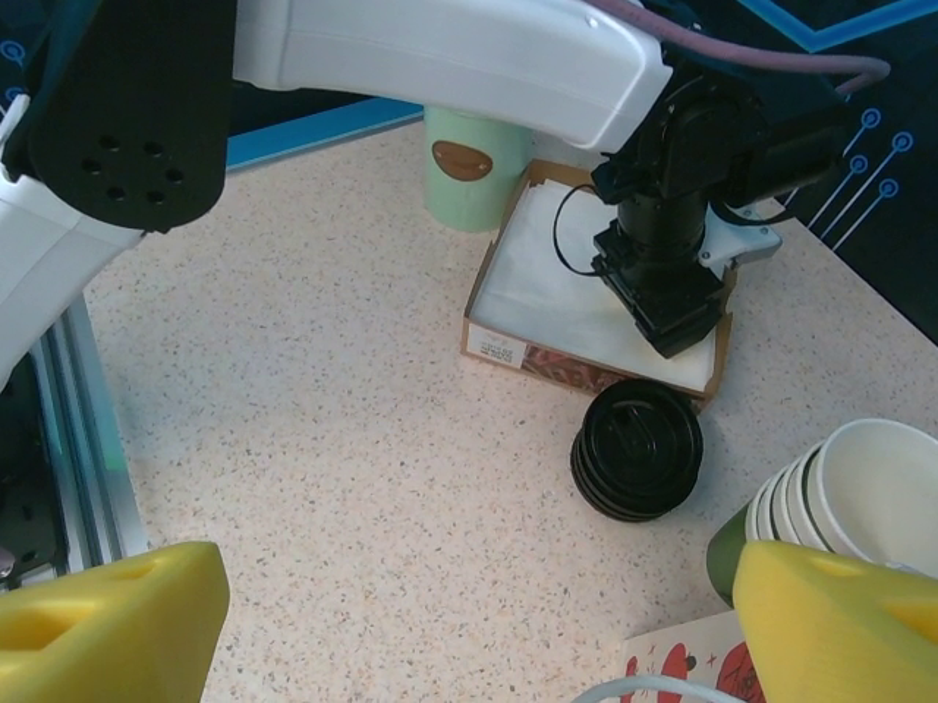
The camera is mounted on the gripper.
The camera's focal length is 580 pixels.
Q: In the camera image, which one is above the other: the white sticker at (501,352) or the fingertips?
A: the white sticker at (501,352)
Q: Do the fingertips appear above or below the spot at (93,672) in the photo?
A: above
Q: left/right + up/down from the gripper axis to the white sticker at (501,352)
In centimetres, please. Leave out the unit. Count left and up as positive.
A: -2.3, -13.7
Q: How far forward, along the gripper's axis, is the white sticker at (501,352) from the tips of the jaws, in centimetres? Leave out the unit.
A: 36.6
